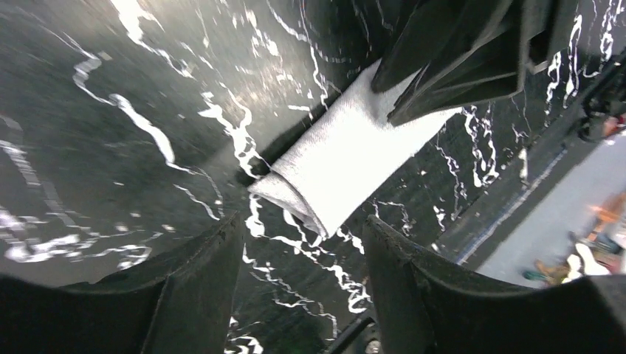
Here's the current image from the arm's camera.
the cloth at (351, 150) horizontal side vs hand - Right.
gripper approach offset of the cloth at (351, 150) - 8.7 cm.
